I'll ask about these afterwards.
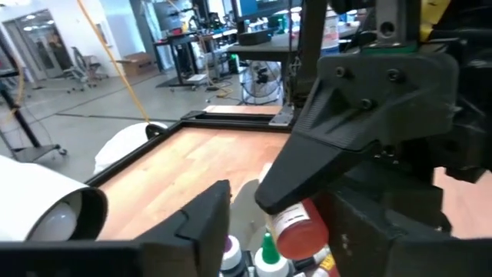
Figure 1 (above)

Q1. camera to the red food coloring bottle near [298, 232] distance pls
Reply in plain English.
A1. The red food coloring bottle near [298, 232] sits about 8.6 cm away.

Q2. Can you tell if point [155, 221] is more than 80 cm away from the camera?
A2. no

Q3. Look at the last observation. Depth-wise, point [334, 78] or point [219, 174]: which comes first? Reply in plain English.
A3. That's point [334, 78].

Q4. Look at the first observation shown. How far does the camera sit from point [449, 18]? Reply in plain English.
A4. 10.1 cm or so.

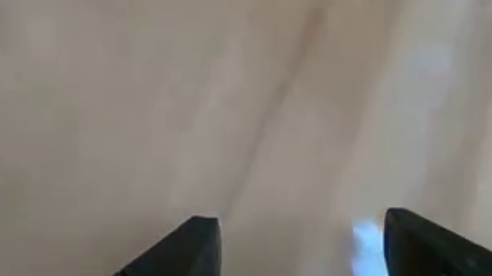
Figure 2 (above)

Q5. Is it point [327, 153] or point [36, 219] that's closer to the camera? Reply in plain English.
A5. Closer: point [36, 219]

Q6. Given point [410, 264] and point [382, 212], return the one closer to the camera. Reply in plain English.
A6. That would be point [410, 264].

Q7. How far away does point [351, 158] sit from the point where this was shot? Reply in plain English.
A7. Maybe 14.1 cm.

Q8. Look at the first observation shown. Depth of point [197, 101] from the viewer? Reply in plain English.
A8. Roughly 353.9 cm from the viewpoint.

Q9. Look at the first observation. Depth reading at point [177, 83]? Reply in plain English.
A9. Roughly 441.8 cm.

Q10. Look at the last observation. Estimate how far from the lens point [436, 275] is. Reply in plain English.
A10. Roughly 8.1 cm from the viewpoint.

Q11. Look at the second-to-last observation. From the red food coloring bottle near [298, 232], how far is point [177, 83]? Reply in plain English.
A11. It's about 463.8 cm.

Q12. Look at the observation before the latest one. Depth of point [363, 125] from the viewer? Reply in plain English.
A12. The camera is 9.5 cm from point [363, 125].

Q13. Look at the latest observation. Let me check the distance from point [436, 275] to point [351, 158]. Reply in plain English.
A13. It's about 6.2 cm.

